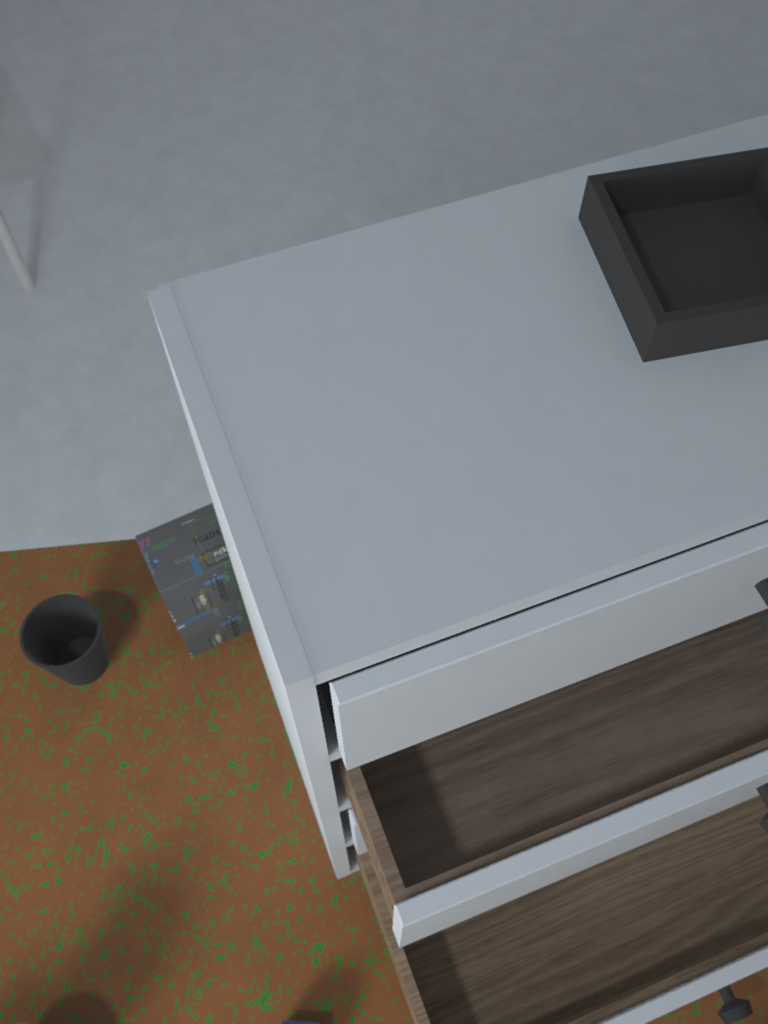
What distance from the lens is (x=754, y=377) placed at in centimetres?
50.0

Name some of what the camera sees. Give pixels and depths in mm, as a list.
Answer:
- box (196, 579): 862 mm

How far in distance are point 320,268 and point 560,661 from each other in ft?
0.83

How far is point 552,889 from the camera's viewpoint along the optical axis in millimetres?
864

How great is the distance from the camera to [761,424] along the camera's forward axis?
0.48 metres

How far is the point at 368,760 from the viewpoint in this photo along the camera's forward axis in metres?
0.53

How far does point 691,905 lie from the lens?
2.814 feet

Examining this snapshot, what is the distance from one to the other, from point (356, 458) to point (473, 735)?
0.909 feet

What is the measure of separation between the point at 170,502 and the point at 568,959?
140.3 cm

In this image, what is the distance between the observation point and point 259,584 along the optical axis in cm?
44.1

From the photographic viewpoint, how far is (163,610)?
1.02 metres

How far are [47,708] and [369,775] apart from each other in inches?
17.80

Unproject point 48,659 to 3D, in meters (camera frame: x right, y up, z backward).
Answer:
(-0.337, -0.148, -0.960)

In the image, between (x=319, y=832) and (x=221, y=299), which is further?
(x=319, y=832)

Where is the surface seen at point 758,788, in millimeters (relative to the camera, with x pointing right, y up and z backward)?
(233, -172, -594)

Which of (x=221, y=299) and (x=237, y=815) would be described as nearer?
(x=221, y=299)

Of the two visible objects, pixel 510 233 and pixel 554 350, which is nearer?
pixel 554 350

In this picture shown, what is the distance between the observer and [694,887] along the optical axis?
34.06 inches
